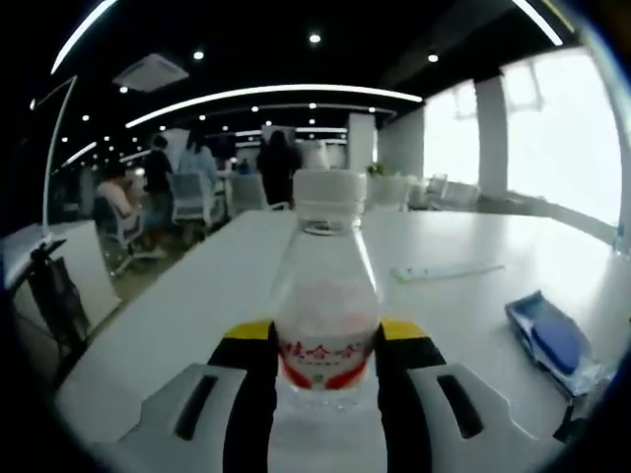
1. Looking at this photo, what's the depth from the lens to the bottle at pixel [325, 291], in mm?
The z-distance from the camera to the bottle at pixel [325, 291] is 84mm.
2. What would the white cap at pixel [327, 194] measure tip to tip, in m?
Lengthwise, the white cap at pixel [327, 194] comes in at around 0.031m.
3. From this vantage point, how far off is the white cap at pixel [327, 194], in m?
The white cap at pixel [327, 194] lies at roughly 0.082m from the camera.
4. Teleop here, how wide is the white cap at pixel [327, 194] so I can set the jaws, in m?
The true width of the white cap at pixel [327, 194] is 0.020m.
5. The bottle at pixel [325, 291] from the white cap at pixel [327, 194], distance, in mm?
The direct distance between the bottle at pixel [325, 291] and the white cap at pixel [327, 194] works out to 39mm.
